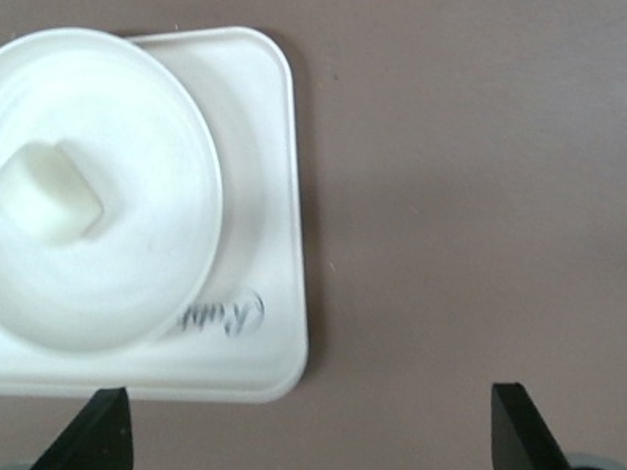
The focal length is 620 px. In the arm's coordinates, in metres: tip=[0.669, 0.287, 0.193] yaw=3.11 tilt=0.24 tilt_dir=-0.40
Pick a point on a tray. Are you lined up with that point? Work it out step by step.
Tray: pixel (265, 132)
Spot straight below the gripper: (404, 267)
Gap right in the image ≈ -0.081 m
Gap up in the image ≈ 0.078 m
Image right, in the arm's axes = (cos(yaw), sin(yaw)) = (cos(3.11), sin(3.11)) = (-1.000, 0.032)
Image up, in the arm's axes = (-sin(yaw), cos(yaw)) = (-0.032, -1.000)
Move = gap right × image right + gap up × image up = -0.081 × (-1.000, 0.032) + 0.078 × (-0.032, -1.000) = (0.079, -0.081) m
Target = tip + move = (0.669, 0.287) + (0.079, -0.081) = (0.748, 0.206) m
Distance to move = √(0.079² + (-0.081)²) = 0.113 m
Lined up (within 0.02 m)? 0.113 ≥ 0.02, so no
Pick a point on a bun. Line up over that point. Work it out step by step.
Bun: pixel (49, 187)
Spot straight below the gripper: (404, 267)
Gap right in the image ≈ -0.203 m
Gap up in the image ≈ 0.048 m
Image right, in the arm's axes = (cos(yaw), sin(yaw)) = (cos(3.11), sin(3.11)) = (-1.000, 0.032)
Image up, in the arm's axes = (-sin(yaw), cos(yaw)) = (-0.032, -1.000)
Move = gap right × image right + gap up × image up = -0.203 × (-1.000, 0.032) + 0.048 × (-0.032, -1.000) = (0.201, -0.054) m
Target = tip + move = (0.669, 0.287) + (0.201, -0.054) = (0.870, 0.233) m
Distance to move = √(0.201² + (-0.054)²) = 0.208 m
Lined up already (within 0.02 m)? 0.208 ≥ 0.02, so no
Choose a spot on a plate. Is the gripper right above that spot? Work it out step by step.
Plate: pixel (151, 244)
Spot straight below the gripper: (404, 267)
Gap right in the image ≈ -0.154 m
Gap up in the image ≈ 0.011 m
Image right, in the arm's axes = (cos(yaw), sin(yaw)) = (cos(3.11), sin(3.11)) = (-1.000, 0.032)
Image up, in the arm's axes = (-sin(yaw), cos(yaw)) = (-0.032, -1.000)
Move = gap right × image right + gap up × image up = -0.154 × (-1.000, 0.032) + 0.011 × (-0.032, -1.000) = (0.154, -0.016) m
Target = tip + move = (0.669, 0.287) + (0.154, -0.016) = (0.823, 0.271) m
Distance to move = √(0.154² + (-0.016)²) = 0.155 m
Lined up (within 0.02 m)? 0.155 ≥ 0.02, so no
